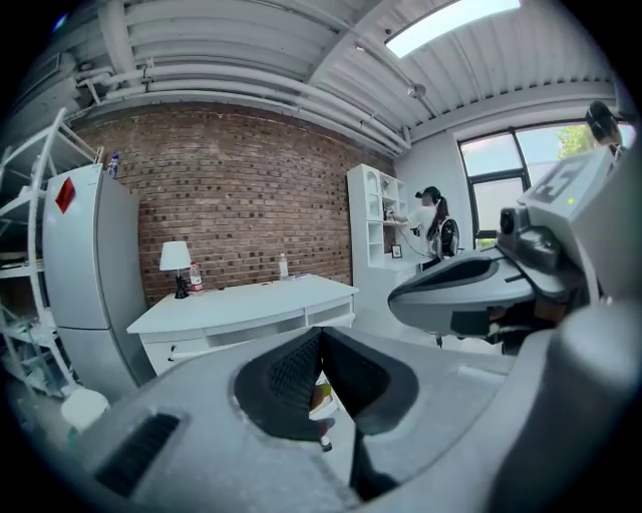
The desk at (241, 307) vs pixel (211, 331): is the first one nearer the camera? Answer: no
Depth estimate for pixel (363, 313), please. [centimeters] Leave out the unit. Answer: 168
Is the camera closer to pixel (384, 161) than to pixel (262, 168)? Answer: no
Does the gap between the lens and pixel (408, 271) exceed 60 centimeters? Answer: yes
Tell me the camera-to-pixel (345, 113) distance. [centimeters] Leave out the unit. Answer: 140
